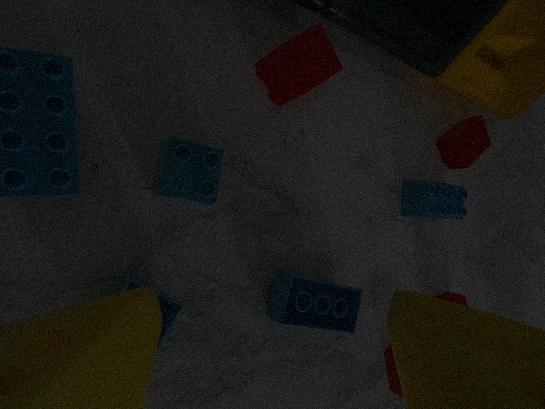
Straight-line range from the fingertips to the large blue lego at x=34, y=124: 5.1 inches.
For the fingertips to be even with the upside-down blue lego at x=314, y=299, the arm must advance 3.6 inches.
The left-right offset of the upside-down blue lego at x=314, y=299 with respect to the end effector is 1.0 inches to the right.
